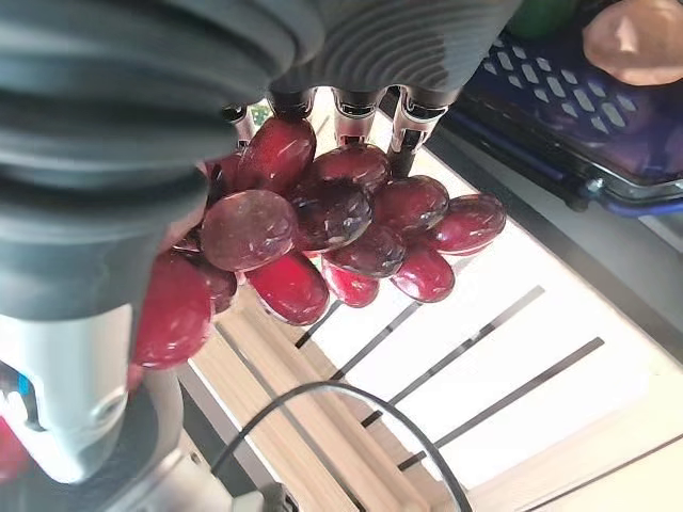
| the surface at (52,395) range from camera (cm) | 6.2 |
| camera range to the surface at (458,244) (cm) | 13.3 |
| 3D distance between the surface at (52,395) and the surface at (212,211) (cm) | 5.1 |
| distance camera to the surface at (212,211) (cm) | 8.9 |
| the surface at (428,32) depth (cm) | 7.2 |
| depth reading for the surface at (435,186) (cm) | 12.9 |
